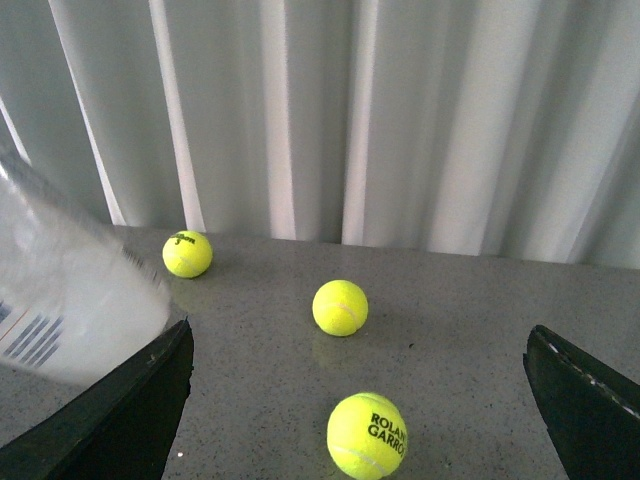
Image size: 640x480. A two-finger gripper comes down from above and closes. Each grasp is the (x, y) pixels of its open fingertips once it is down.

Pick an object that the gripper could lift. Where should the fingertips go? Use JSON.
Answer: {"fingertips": [[160, 262], [214, 247]]}

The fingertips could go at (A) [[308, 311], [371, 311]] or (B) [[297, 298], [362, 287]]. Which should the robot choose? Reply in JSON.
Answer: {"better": "A", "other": "slips"}

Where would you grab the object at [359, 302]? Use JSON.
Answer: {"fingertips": [[306, 307], [372, 313]]}

